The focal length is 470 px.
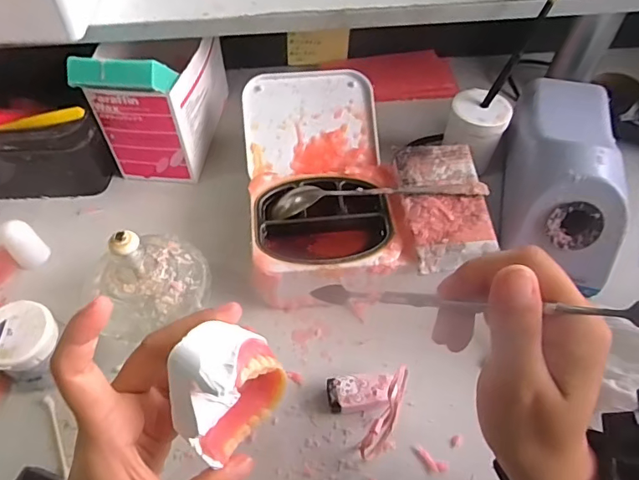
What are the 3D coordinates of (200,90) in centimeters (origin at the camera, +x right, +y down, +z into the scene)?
(-11.4, -13.9, 47.1)

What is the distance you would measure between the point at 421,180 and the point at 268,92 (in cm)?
17.4

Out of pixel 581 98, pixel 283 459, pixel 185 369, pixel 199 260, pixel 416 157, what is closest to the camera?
pixel 185 369

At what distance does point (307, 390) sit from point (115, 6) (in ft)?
1.221

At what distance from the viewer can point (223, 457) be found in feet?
0.742

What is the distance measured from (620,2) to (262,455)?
0.476m

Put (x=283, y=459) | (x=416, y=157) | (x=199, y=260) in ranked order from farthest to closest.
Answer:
(x=416, y=157), (x=199, y=260), (x=283, y=459)

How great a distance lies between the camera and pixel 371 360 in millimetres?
369

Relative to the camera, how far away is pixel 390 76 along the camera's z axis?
592 mm

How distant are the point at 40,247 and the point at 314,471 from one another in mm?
315

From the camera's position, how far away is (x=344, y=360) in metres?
0.369

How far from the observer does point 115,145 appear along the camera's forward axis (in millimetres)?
471

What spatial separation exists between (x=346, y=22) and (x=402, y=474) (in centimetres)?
36.5

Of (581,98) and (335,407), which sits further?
(581,98)

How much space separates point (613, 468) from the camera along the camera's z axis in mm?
213

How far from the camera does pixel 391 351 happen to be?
14.69 inches

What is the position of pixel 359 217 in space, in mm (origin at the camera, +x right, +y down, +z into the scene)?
(32, -17, 396)

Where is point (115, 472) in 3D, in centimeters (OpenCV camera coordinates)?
(-9.8, 11.2, 21.5)

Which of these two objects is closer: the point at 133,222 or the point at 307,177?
the point at 307,177

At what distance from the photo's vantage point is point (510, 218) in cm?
41.7

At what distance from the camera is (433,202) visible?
384 mm

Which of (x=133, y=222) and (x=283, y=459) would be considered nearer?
(x=283, y=459)

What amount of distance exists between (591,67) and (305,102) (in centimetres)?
31.4
